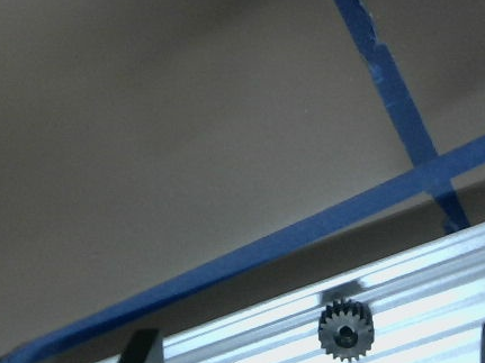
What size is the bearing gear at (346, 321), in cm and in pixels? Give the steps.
Physical size ≈ 2.2 cm
Edge pixels: (346, 300), (346, 359)
Size in pixels = 359 − 300 = 59 px
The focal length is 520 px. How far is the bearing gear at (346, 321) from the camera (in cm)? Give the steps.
Distance = focal length × physical size / size in pixels = 520 × 2.2 / 59 = 19.4 cm
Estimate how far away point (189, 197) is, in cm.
21.0
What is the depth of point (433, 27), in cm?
18.8
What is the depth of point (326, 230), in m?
0.21
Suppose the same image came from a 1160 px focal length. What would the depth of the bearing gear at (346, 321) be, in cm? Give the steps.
Distance = focal length × physical size / size in pixels = 1160 × 2.2 / 59 = 43.3 cm
